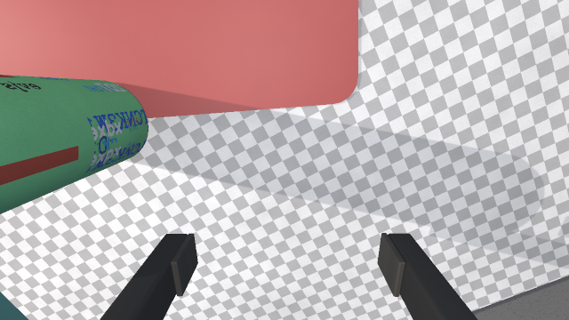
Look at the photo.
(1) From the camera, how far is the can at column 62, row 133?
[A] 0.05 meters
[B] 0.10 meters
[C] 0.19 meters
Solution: [B] 0.10 meters
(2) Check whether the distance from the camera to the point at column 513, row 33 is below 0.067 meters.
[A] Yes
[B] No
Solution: [B] No
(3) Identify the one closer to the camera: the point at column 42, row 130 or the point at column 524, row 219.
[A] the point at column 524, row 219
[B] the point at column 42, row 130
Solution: [B] the point at column 42, row 130
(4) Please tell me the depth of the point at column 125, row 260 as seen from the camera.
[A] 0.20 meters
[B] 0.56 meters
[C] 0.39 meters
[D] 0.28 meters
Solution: [A] 0.20 meters
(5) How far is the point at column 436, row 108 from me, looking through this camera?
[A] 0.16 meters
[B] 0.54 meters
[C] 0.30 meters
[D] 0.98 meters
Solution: [A] 0.16 meters
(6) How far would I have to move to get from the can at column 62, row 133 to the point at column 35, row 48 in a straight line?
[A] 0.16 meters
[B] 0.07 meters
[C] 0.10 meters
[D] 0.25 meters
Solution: [C] 0.10 meters
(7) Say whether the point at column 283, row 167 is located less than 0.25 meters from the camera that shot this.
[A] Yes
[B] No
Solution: [A] Yes
